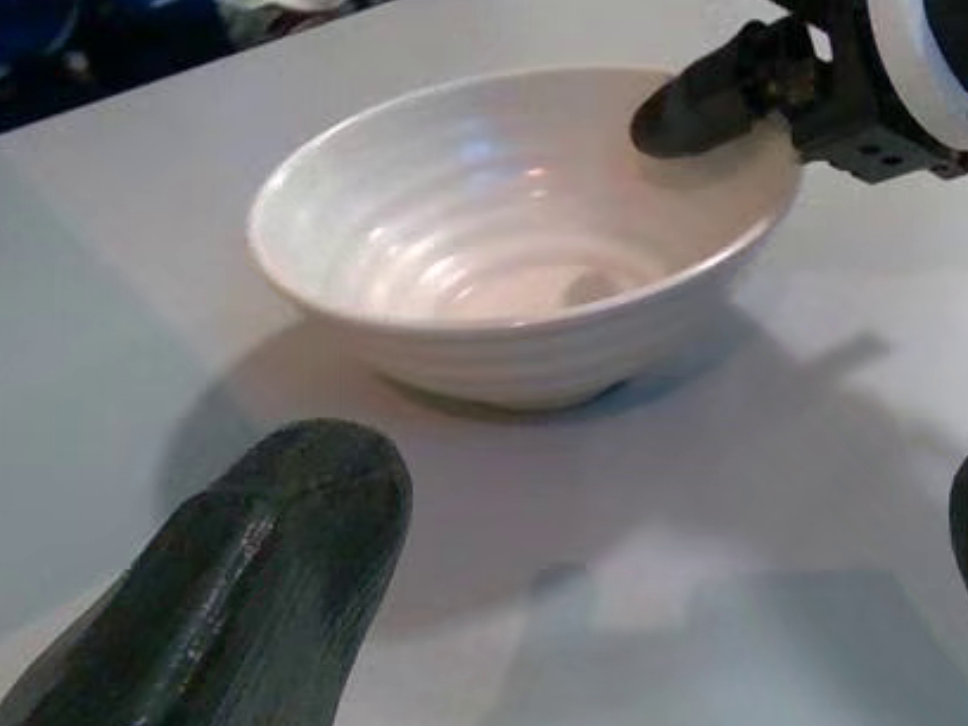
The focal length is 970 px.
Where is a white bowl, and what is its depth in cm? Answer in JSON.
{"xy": [482, 236], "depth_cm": 33.7}
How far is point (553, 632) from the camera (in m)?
0.230
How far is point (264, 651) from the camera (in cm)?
6.8
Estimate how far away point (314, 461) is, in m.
0.084
